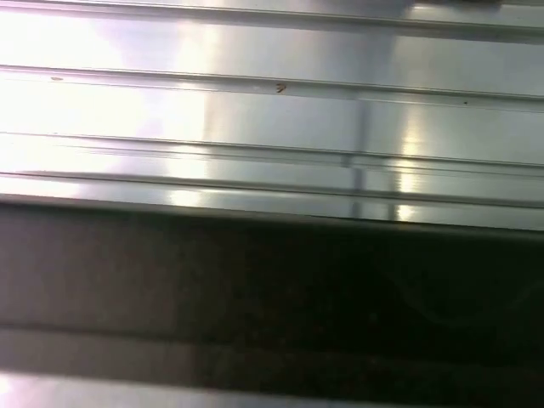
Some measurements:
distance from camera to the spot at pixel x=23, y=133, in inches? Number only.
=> 8.3
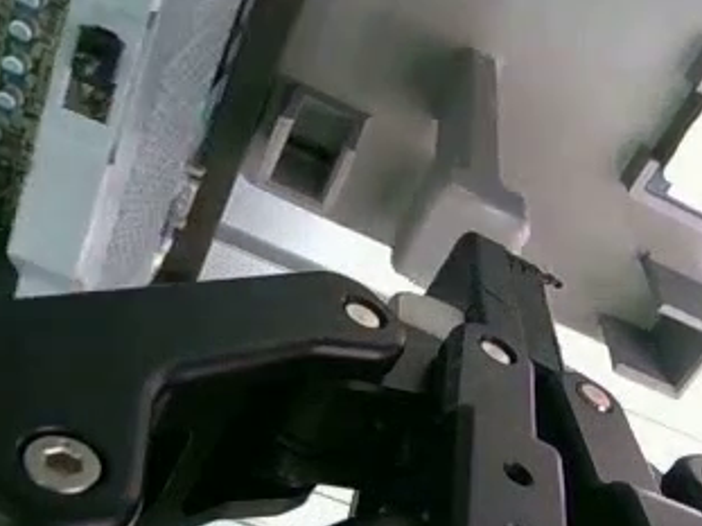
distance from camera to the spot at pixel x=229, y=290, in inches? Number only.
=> 4.1
